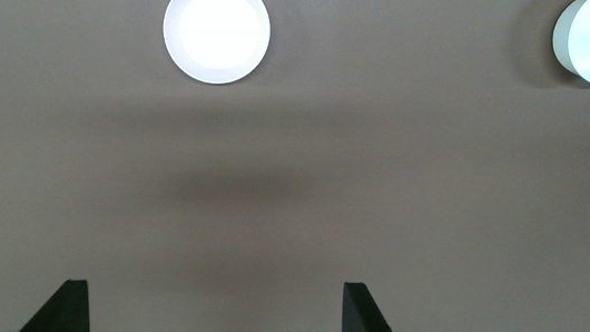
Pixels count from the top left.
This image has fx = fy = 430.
> am i left of the white bowl at x=215, y=25
Yes or no?
No
> How far forward of the tool tip is the white bowl at x=215, y=25, along the tool axis (centimetres)?
37.5 cm
> Where is the white bowl at x=215, y=25 vertically relative to where my hand is pointing, in the wrist camera image (centimetres)?
15.4 cm up
